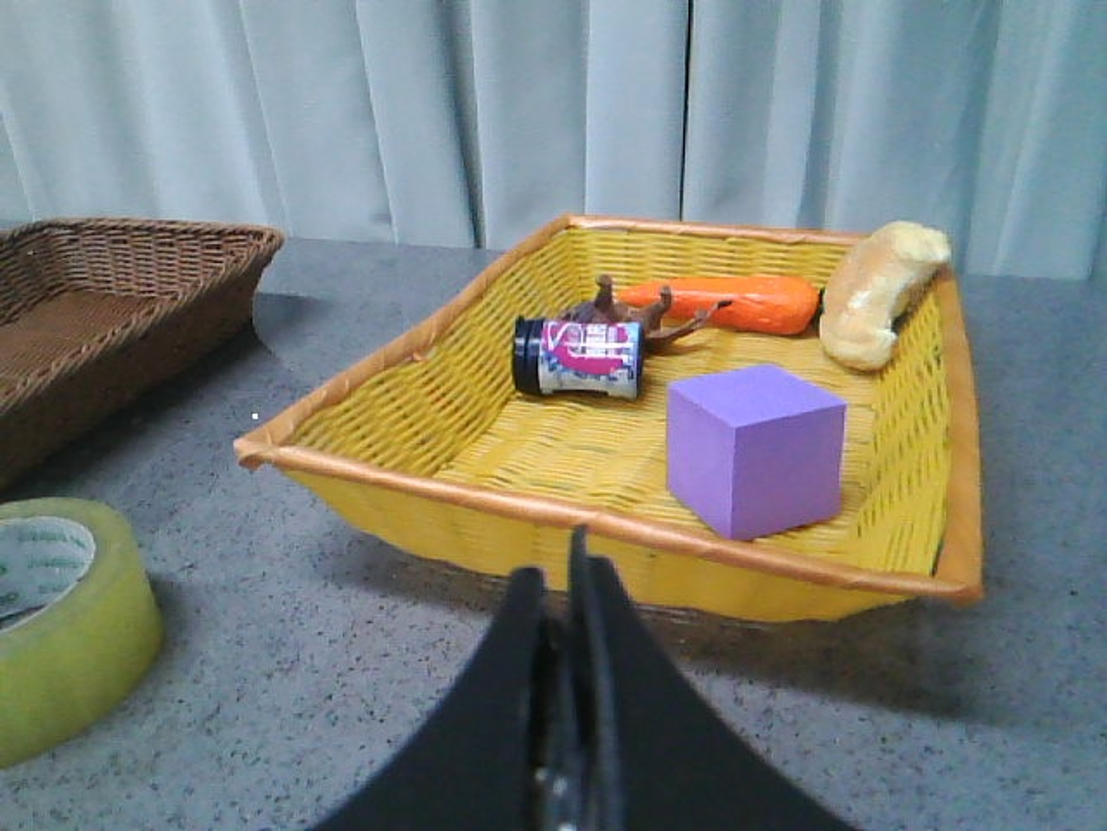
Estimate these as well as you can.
Query: How much jaw opening does the black-capped can near (563, 355) require? In meters, please. Answer in a sentence.
Result: Measured across, the black-capped can near (563, 355) comes to 0.040 m.
Query: whats closer to the camera the purple block near (755, 433) or the carrot near (770, 303)
Answer in a sentence.
Result: In the comparison between the purple block near (755, 433) and the carrot near (770, 303), the closer to the camera is the purple block.
Query: How long is it, the black-capped can near (563, 355)? In meters, please. Answer in a sentence.
Result: The maximum extent of the black-capped can near (563, 355) is roughly 0.078 m.
Query: In this picture, how far from the camera is the tape near (82, 631)? In meters, please. Answer in a sentence.
Result: Measured from the camera, the tape near (82, 631) is 0.324 m away.
